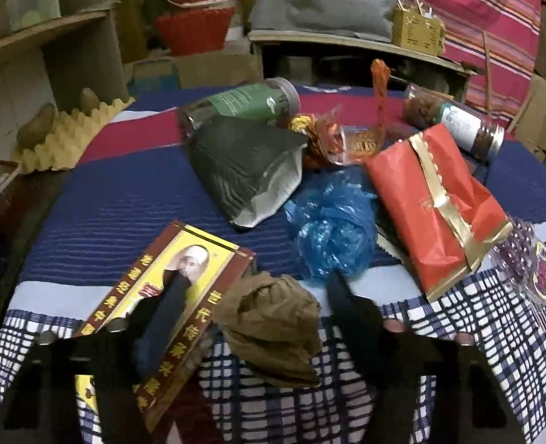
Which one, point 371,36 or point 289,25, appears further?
point 289,25

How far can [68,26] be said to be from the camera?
11.53 inches

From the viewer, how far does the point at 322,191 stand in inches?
6.41

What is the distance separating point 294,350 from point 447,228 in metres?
0.113

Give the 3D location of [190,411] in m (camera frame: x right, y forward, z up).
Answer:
(-0.037, 0.098, -0.092)

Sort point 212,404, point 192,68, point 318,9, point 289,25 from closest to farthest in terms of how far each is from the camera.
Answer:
point 212,404
point 192,68
point 318,9
point 289,25

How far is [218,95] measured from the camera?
0.732 ft

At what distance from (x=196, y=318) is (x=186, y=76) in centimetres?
61.2

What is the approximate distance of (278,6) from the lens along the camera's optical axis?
652mm

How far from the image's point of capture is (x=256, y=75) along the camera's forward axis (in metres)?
0.542

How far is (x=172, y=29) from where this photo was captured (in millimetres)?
502

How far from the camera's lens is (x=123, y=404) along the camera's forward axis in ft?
0.140

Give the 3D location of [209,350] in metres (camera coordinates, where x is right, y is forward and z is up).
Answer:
(-0.032, 0.122, -0.067)

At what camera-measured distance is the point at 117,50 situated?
454 millimetres

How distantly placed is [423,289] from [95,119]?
0.660 meters

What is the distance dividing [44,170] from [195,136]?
1.482 ft

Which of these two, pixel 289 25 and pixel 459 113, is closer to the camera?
pixel 459 113
